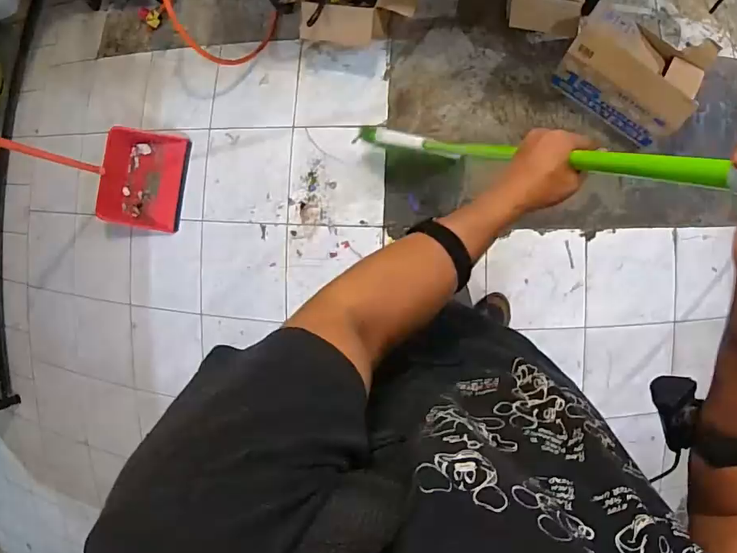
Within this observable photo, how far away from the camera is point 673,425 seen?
14.17 inches

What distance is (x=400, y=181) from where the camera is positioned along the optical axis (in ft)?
4.728

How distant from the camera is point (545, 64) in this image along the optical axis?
1.337 m

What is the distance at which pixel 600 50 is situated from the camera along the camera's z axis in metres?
1.034

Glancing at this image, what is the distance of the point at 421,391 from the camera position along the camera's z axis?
17.26 inches

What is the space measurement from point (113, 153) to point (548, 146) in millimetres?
1506

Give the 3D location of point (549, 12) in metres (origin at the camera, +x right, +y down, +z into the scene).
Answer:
(0.503, -0.749, 1.192)

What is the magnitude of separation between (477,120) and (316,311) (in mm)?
1148

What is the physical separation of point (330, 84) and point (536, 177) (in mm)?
1114

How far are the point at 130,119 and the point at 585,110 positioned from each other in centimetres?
153.7

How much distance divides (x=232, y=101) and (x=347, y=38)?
1.407ft

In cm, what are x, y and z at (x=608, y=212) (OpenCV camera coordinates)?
(71.7, -17.8, 135.1)

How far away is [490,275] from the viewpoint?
4.665 feet

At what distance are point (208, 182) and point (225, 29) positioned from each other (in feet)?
1.716

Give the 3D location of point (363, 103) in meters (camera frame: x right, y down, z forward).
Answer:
(-0.024, -0.515, 1.429)

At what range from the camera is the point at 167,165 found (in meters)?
1.537

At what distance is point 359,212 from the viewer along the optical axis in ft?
4.746

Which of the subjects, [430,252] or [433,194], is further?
[433,194]

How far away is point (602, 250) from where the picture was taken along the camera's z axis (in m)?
1.358
